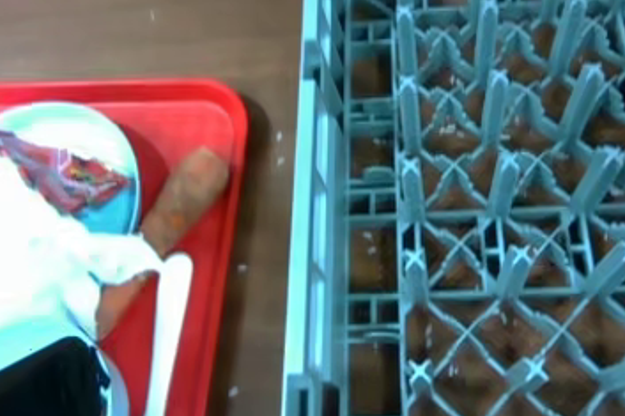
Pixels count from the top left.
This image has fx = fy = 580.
Which way, and how far, should the hand shift sideways to be centered on the red tray at pixel (204, 107)? Answer: left: 5.1 in
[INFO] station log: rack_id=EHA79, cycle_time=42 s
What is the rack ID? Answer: EHA79
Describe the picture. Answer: A red tray holding a dish with a crumpled wrapper, white crumpled material, a long brown item and a white handle-like object sits on a brown surface beside a blue-grey rack with rows of pegs.
How far in front of the end effector tip, along its axis, is the red tray at pixel (204, 107)? Answer: 13.9 in
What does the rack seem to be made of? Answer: The rack seems to be made of molded plastic.
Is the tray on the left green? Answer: No, the tray on the left is red.
